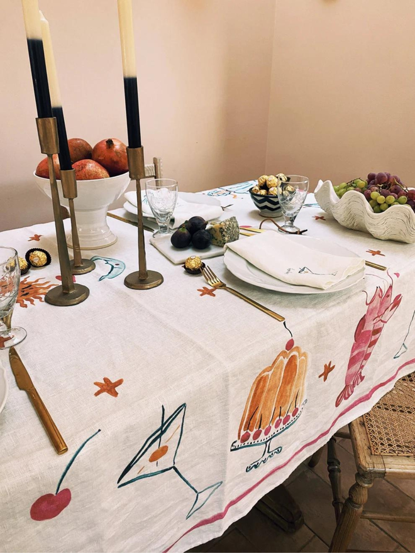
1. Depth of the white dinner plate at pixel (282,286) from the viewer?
About 100.4 centimetres.
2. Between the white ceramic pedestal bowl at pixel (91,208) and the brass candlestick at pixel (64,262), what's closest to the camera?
The brass candlestick.
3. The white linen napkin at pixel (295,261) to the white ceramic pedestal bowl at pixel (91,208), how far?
About 44.9 centimetres.
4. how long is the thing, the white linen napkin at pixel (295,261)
About 25.5 centimetres.
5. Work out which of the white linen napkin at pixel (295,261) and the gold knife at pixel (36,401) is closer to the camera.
The gold knife.
